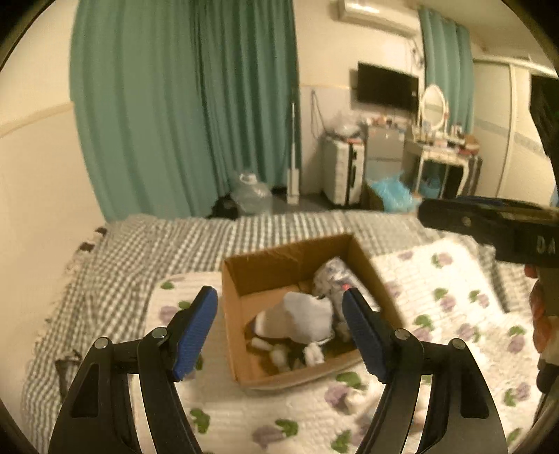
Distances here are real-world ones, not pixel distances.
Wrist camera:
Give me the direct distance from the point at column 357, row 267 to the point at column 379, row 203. 140.0 cm
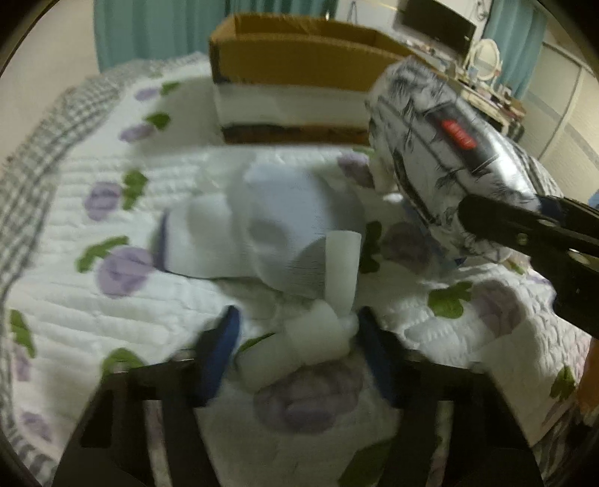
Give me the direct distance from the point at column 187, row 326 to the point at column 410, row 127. 15.9 cm
